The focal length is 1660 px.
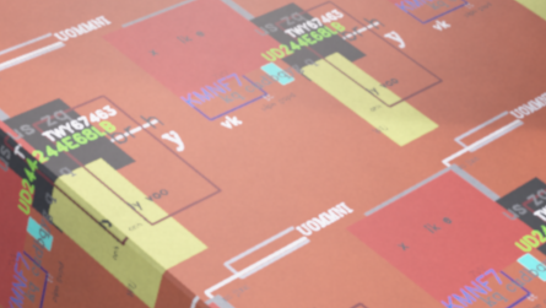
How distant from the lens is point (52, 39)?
0.35 meters

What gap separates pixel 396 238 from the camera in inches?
12.92

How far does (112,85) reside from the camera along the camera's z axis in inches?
13.62

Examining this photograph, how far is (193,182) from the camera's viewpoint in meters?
0.33

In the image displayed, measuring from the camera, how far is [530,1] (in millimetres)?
412

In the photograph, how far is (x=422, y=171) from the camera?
1.140 ft

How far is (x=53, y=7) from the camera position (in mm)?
363
